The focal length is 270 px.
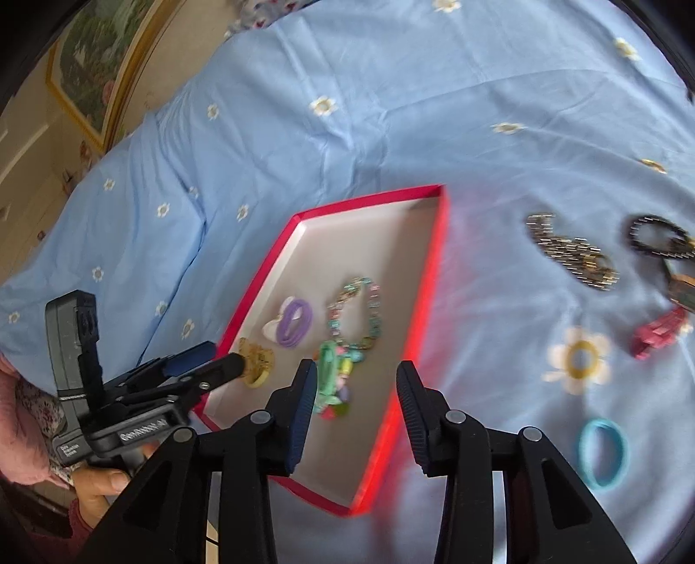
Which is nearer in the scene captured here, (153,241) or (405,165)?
(405,165)

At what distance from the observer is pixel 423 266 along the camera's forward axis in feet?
0.745

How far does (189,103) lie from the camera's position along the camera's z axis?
0.492 m

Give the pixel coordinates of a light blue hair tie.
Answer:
(603, 452)

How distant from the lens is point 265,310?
12.25 inches

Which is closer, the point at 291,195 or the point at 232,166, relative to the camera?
the point at 291,195

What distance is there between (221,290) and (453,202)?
40.0cm

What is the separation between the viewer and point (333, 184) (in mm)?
444

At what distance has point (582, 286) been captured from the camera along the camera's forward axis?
13.7 cm

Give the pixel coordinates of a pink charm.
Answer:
(656,336)

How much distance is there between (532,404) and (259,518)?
5.78 inches

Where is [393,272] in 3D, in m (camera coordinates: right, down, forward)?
(0.037, -0.024, 0.242)

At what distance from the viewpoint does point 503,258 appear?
18.8 cm

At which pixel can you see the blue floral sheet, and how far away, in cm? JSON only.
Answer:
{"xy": [391, 109], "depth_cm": 37.7}

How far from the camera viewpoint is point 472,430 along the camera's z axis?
0.069 metres

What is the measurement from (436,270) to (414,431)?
0.149 m

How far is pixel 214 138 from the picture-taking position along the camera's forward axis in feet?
1.777

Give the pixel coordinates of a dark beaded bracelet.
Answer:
(658, 237)

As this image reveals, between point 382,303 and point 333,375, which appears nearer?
point 333,375

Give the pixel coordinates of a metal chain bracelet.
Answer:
(569, 252)

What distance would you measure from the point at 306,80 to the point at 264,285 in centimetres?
41.5

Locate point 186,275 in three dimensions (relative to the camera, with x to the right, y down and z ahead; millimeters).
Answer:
(-475, -65, 655)
